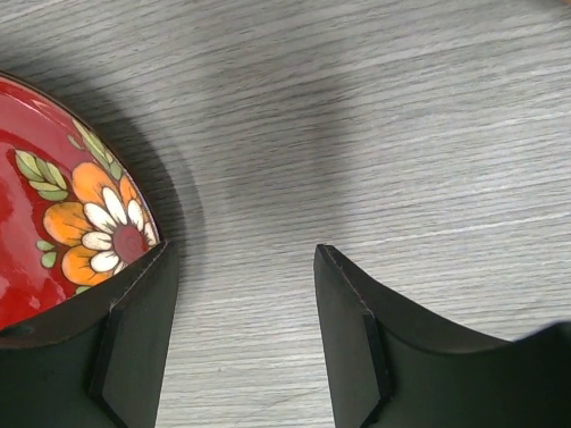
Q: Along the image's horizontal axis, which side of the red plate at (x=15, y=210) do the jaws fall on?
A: right
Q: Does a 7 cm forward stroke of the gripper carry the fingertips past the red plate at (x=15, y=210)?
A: Yes
